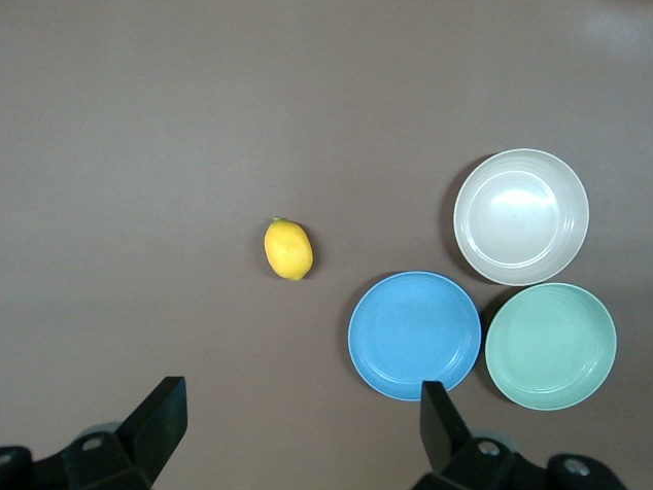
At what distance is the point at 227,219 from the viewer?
599mm

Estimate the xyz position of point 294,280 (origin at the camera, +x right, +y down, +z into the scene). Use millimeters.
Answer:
(-46, 51, 571)

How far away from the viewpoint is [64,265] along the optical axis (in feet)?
1.987

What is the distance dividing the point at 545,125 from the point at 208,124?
0.496 meters

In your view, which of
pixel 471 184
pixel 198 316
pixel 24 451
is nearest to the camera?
pixel 24 451

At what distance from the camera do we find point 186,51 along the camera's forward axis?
0.578 metres

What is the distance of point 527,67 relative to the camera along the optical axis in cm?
57.8

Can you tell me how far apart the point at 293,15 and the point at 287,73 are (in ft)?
0.267

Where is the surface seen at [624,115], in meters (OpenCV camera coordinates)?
(0.441, -0.191, 0.584)

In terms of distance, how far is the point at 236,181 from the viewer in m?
0.594

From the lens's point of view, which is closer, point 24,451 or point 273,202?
point 24,451

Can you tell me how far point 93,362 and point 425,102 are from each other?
0.645 m

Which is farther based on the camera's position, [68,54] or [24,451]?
[68,54]

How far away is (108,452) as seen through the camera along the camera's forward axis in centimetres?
10.4

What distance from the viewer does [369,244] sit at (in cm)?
60.2

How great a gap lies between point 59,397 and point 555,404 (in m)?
0.772

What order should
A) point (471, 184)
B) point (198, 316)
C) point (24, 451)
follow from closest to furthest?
point (24, 451)
point (471, 184)
point (198, 316)

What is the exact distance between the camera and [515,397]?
1.967ft

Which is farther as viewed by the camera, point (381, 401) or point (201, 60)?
point (381, 401)

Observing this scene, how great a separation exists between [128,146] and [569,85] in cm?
65.5

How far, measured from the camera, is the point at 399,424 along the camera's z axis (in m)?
0.626

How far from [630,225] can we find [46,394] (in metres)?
0.941

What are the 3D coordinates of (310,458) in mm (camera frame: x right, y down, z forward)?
(-25, 342, 632)
